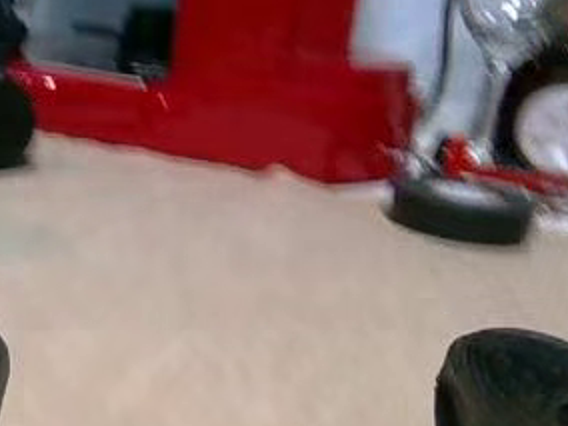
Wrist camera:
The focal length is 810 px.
Question: From the viewpoint of this shot, is point (537, 85) under 70 cm away? (yes/no)
Answer: Yes

Question: Point (291, 319) vs point (297, 205), which is nearer the lens?
Answer: point (291, 319)

Question: Are the camera and point (199, 83) separated by more than 70 cm? (yes/no)
Answer: No

Question: From where this photo was taken, how far away is point (553, 1)? Answer in centimeters.
Answer: 55.3

Question: What distance separates point (99, 289) from the camera? Answer in centimeters.
Answer: 25.2

Question: Please report the distance between the lens and point (197, 3). Answer in centimeters.
Answer: 47.3

Question: Estimate the true distance between point (291, 319) and point (99, 289). Answer in centimeters.
Answer: 6.2

